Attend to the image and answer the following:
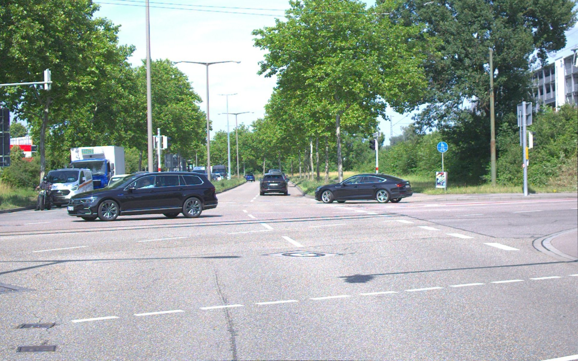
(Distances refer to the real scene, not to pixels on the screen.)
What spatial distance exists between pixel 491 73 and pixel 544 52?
339cm

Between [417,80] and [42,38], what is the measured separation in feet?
69.1

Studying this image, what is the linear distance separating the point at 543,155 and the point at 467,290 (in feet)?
160

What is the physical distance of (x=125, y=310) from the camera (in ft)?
34.9

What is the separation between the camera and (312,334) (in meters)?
9.19

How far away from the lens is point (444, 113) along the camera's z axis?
65.8 meters

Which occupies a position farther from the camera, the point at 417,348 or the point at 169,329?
the point at 169,329

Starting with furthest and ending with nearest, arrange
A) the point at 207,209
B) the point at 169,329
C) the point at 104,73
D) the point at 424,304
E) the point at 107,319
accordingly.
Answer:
the point at 104,73 > the point at 207,209 > the point at 424,304 > the point at 107,319 > the point at 169,329

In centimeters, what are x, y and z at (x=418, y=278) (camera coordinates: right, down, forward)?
(172, 132, 1352)

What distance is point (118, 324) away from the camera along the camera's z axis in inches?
381

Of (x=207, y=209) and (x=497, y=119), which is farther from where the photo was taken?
(x=497, y=119)

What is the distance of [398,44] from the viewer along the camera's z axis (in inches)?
2416

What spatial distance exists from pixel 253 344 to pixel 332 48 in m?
51.8

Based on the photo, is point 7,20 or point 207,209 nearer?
point 207,209

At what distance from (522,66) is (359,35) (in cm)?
1430

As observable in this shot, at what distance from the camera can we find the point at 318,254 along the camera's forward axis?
17.0m

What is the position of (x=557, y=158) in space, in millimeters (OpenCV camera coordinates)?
(15409, -1027, 58721)

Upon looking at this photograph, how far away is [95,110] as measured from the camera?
245ft

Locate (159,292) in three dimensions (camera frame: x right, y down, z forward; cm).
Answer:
(-150, 135, 1211)

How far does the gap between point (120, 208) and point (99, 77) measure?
1215 inches

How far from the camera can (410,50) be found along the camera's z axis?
58052 millimetres

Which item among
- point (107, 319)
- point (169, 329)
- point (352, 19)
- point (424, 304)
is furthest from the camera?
point (352, 19)

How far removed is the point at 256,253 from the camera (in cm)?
1737
